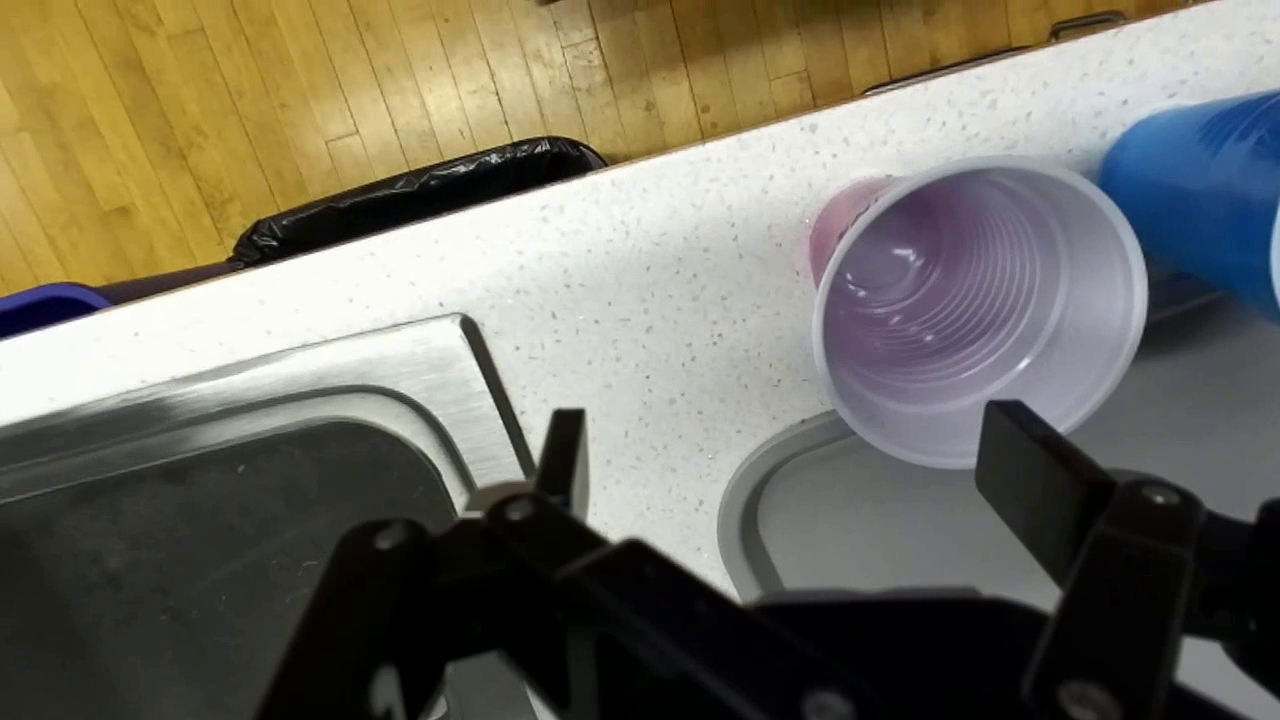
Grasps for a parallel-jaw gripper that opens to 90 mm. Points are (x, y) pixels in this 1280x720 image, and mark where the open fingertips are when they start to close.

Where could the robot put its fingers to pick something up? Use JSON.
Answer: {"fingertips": [[772, 342], [1029, 416]]}

